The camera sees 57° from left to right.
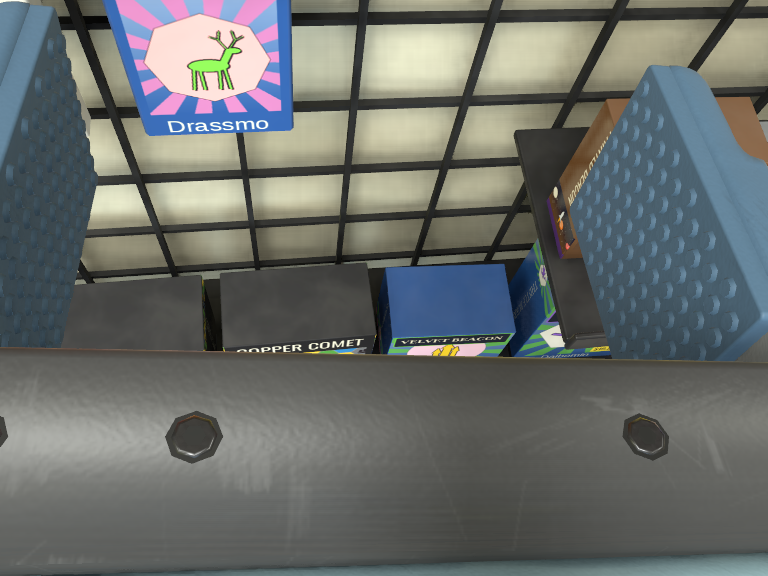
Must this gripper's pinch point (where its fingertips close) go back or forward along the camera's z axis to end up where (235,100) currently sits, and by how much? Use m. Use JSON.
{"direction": "forward", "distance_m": 0.238}

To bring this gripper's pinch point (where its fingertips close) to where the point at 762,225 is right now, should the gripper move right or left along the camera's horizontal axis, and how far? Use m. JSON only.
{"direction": "right", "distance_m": 0.058}

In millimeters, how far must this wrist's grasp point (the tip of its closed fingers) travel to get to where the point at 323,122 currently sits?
442

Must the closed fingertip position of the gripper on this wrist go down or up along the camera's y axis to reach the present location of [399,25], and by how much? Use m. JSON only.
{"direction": "up", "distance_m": 0.146}

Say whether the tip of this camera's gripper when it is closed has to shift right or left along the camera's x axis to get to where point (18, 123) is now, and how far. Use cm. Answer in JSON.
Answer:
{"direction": "left", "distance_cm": 4.2}

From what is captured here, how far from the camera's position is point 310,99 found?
1.737 feet

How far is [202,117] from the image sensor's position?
1.231ft

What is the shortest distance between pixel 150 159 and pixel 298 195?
0.446ft

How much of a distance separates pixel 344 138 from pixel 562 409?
1.734 feet

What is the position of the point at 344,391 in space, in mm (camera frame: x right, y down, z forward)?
(-4, 10, 67)

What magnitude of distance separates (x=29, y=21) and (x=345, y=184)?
50.7 centimetres

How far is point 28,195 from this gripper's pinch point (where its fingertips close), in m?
0.057

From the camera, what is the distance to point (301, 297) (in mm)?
614

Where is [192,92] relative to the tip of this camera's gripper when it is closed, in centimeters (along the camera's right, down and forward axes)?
(-9.2, -6.9, 22.9)

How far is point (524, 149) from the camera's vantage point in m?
0.553

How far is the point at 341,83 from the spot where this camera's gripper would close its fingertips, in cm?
40.9

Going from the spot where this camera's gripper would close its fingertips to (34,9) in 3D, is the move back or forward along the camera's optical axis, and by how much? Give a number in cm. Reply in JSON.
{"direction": "back", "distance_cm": 2.5}

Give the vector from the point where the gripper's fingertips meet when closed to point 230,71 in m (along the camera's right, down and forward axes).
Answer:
(-0.071, -0.077, 0.218)

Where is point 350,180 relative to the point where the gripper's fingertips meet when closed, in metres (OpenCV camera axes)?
(-0.026, -0.067, 0.509)

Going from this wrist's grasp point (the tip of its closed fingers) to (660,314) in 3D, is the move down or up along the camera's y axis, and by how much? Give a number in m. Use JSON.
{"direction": "down", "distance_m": 0.034}
